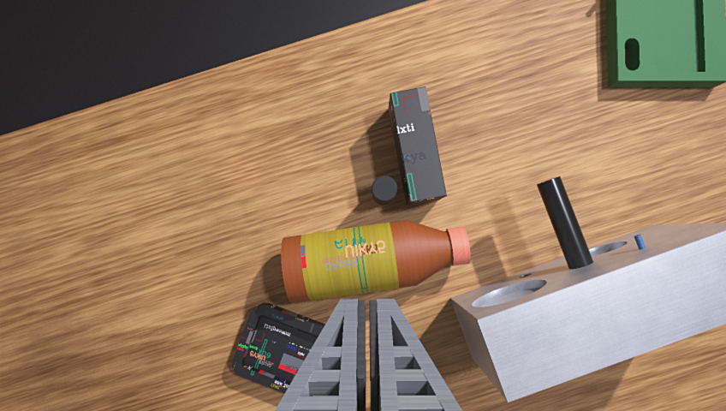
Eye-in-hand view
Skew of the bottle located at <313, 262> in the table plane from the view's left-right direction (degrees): 8
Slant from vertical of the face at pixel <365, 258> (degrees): 86
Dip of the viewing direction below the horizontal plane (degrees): 86
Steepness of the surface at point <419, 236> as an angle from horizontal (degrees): 40
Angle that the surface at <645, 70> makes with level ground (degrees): 0
